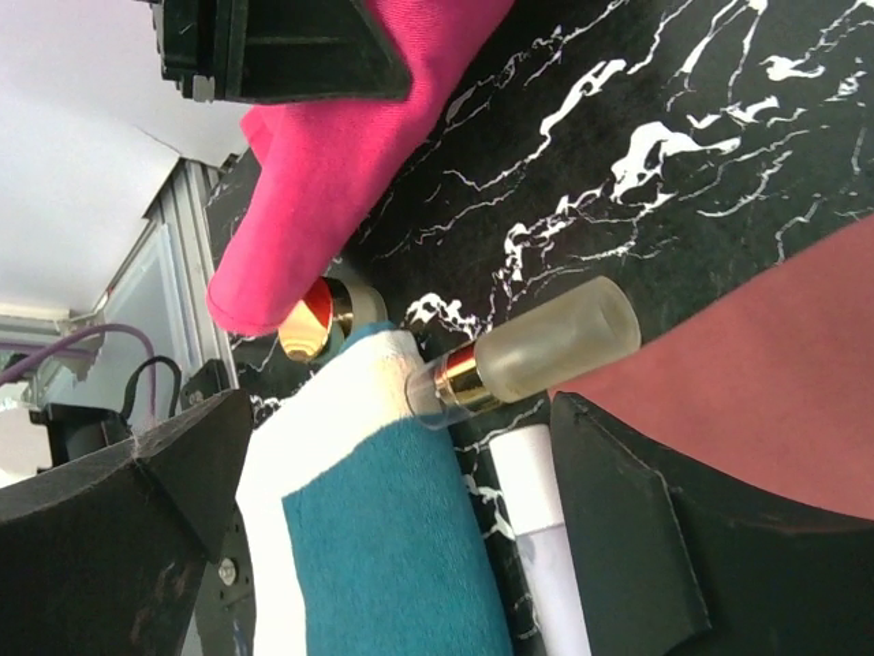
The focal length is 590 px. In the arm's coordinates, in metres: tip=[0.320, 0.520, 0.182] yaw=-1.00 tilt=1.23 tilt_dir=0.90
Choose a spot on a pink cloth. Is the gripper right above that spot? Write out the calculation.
Pink cloth: at (331, 146)
Where the gripper would land: (644, 431)
Error right in the image ~ -0.088 m
Error up in the image ~ 0.128 m
Image right, in the arm's axes = (cos(yaw), sin(yaw)) = (cos(-1.00), sin(-1.00)) = (0.540, -0.841)
Image up, in the arm's axes = (-sin(yaw), cos(yaw)) = (0.841, 0.540)
Move = error right * image right + error up * image up = -0.088 * (0.540, -0.841) + 0.128 * (0.841, 0.540) = (0.060, 0.143) m
Goal = tip + move = (0.320, 0.520) + (0.060, 0.143) = (0.380, 0.663) m
Length of the move = sqrt(0.060**2 + 0.143**2) = 0.155 m
Lined up (within 0.02 m)? 0.155 >= 0.02, so no
